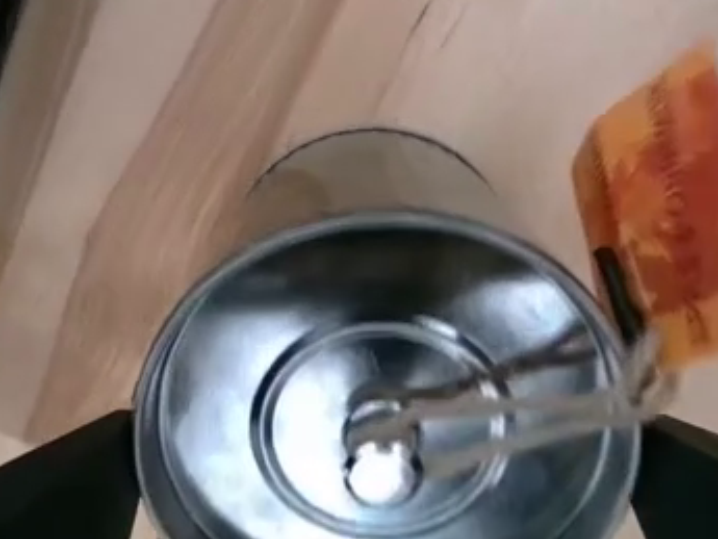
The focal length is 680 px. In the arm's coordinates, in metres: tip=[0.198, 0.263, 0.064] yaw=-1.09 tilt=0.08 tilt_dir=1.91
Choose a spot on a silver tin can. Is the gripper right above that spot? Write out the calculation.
Silver tin can: at (383, 467)
Going straight down, the gripper lands at: (390, 446)
Offset right in the picture ≈ -0.002 m
Offset up in the picture ≈ 0.010 m (measured in the arm's xy plane; from this camera angle, the point appears below the landing spot)
Picture right, in the arm's axes = (cos(yaw), sin(yaw)) = (cos(-1.09), sin(-1.09)) = (0.462, -0.887)
Picture up, in the arm's axes = (-sin(yaw), cos(yaw)) = (0.887, 0.462)
Move = offset right · picture right + offset up · picture up = -0.002 · (0.462, -0.887) + 0.010 · (0.887, 0.462) = (0.008, 0.006) m
New position = tip + move = (0.198, 0.263) + (0.008, 0.006) = (0.206, 0.269) m
Length of the move = √(0.008² + 0.006²) = 0.010 m
Lined up (within 0.02 m)? 0.010 < 0.02, so yes
